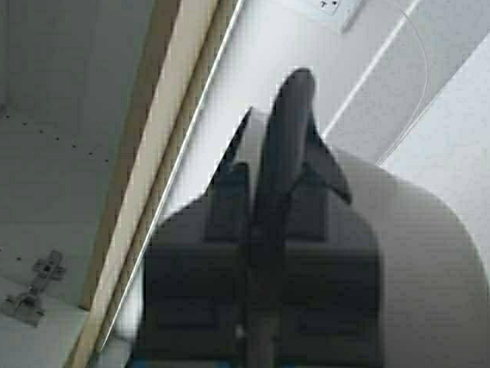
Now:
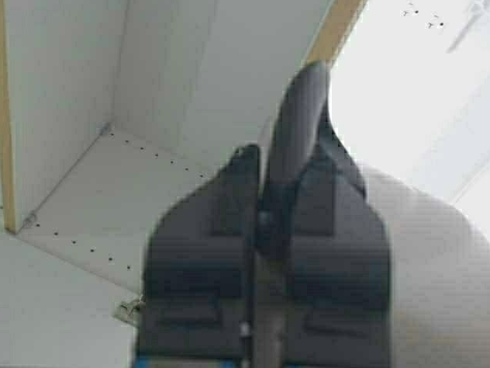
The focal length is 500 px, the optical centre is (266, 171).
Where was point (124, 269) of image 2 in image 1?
[14, 262]
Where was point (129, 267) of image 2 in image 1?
[19, 258]
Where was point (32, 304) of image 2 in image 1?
out of view
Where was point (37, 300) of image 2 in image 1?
out of view
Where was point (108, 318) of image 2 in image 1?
out of view
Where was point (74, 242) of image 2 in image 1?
out of view
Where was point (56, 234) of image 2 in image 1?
out of view
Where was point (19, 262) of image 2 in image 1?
out of view
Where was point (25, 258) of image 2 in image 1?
out of view
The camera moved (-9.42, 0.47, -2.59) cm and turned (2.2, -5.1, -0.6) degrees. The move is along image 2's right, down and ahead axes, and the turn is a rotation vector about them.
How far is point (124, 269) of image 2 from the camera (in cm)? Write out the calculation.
Match in image 1: (14, 262)
Lens distortion: small
Corrected for the turn = (14, 262) rotated by (-2.2, 5.1, 0.6) degrees = (65, 276)
Parallax in x = 65 - 124 = -59 px
Pixels from centre = 65 - 266 = -201 px
Depth = (focal length * move right - pixels from centre * move ahead) / parallax = (500 * (-9.42) - (-201) * (-2.59)) / (-59) = (-4710 - 520.59) / (-59) = -5230.59 / (-59) = 88.7 cm
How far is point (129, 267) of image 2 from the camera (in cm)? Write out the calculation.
Match in image 1: (19, 258)
Lens distortion: small
Corrected for the turn = (19, 258) rotated by (-2.2, 5.1, 0.6) degrees = (70, 272)
Parallax in x = 70 - 129 = -59 px
Pixels from centre = 70 - 266 = -196 px
Depth = (focal length * move right - pixels from centre * move ahead) / parallax = (500 * (-9.42) - (-196) * (-2.59)) / (-59) = (-4710 - 507.64) / (-59) = -5217.64 / (-59) = 88.4 cm
